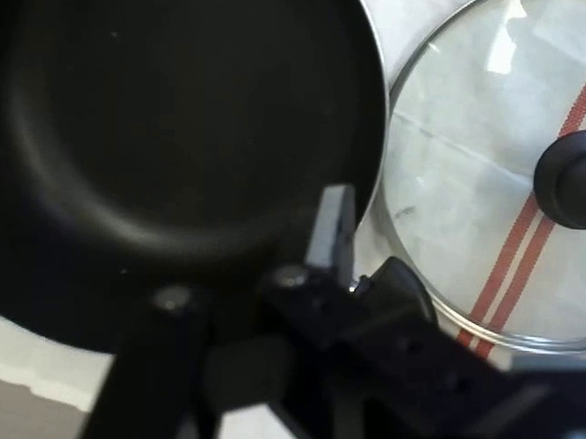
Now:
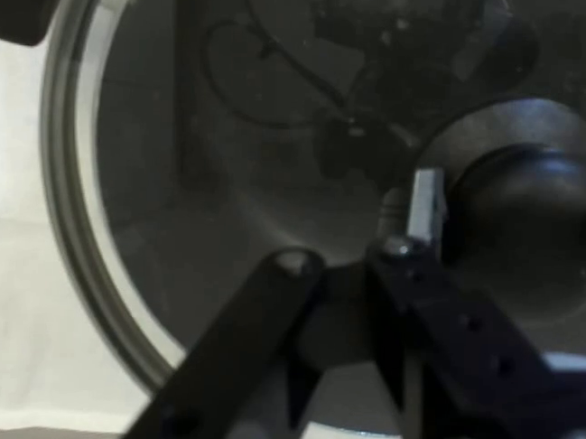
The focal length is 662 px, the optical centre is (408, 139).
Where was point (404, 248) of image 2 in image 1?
on the gripper
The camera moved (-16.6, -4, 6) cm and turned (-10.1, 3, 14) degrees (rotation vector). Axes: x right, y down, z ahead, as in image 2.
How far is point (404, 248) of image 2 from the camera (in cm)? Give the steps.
Same point in image 1: it moves with the camera, so can't triangulate
Depth: about 12.3 cm
